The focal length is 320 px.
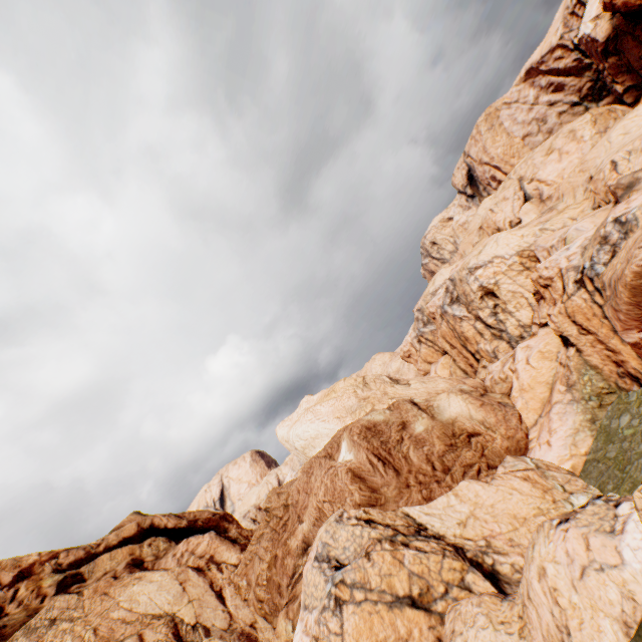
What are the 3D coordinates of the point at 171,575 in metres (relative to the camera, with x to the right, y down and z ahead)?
(-10.64, 18.03, 22.77)

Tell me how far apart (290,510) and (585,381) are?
23.9 meters

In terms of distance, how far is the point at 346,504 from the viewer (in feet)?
69.1

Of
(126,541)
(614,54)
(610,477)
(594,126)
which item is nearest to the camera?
(610,477)

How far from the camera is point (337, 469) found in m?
22.6

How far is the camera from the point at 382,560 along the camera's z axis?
16.8 metres

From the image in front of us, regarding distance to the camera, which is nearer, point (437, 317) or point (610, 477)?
point (610, 477)

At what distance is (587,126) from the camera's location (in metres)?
41.9

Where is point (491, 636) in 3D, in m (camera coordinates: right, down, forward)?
(6.26, 11.62, 11.82)

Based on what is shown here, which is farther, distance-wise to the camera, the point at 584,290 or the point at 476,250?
the point at 476,250

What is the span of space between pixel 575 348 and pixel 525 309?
15986 millimetres

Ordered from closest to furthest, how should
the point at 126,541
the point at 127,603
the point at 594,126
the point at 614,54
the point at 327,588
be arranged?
the point at 327,588 → the point at 127,603 → the point at 126,541 → the point at 594,126 → the point at 614,54

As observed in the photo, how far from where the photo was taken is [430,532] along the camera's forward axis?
19266 mm

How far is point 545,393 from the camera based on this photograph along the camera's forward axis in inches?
1046

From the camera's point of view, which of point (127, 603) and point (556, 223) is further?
point (556, 223)

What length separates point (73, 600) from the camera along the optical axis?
20.4 m

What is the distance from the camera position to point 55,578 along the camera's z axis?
2402cm

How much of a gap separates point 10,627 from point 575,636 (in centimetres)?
2967

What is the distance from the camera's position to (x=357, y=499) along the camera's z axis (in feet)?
68.8

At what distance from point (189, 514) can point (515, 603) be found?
36708mm

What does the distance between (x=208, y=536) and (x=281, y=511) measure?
784 centimetres

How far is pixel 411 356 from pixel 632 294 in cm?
6510

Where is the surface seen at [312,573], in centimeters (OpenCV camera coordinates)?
(-46, 1375, 1750)
